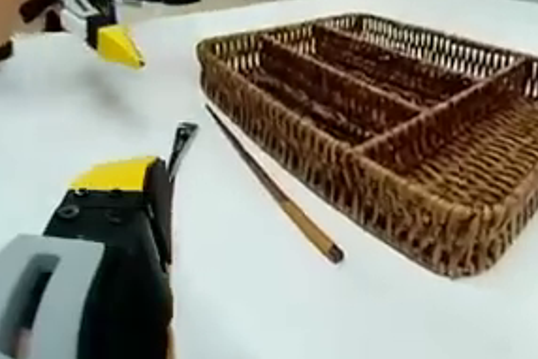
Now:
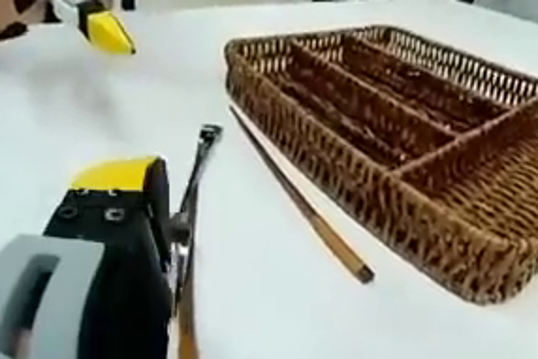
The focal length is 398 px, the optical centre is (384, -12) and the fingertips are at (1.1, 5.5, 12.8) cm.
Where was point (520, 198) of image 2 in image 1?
[495, 170]
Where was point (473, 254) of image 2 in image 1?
[438, 225]
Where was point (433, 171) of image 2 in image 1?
[400, 147]
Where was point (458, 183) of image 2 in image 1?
[430, 159]
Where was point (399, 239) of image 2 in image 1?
[368, 216]
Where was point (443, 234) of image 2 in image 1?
[407, 206]
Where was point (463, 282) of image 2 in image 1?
[433, 256]
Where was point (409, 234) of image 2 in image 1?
[375, 209]
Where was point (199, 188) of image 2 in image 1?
[175, 182]
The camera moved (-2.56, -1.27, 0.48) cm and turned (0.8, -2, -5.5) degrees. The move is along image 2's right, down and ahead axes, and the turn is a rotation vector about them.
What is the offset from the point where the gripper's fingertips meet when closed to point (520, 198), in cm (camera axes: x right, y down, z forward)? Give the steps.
Same point in image 1: (495, 170)
Lens distortion: too large to triangulate
Estimated depth: about 26.3 cm
Right of the camera: about 10.4 cm
Down from the camera: about 16.2 cm
Offset = (right, down, depth) - fingertips = (10.4, 16.2, 26.3) - (1.1, 5.5, 12.8) = (9.3, 10.7, 13.5) cm
Between the fingers? no
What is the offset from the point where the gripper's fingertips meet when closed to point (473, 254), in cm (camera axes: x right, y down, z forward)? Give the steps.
Same point in image 1: (438, 225)
Lens distortion: too large to triangulate
Estimated depth: about 17.1 cm
Right of the camera: about 4.6 cm
Down from the camera: about 14.0 cm
Offset = (right, down, depth) - fingertips = (4.6, 14.0, 17.1) - (1.1, 5.5, 12.8) = (3.5, 8.5, 4.3) cm
Between the fingers? no
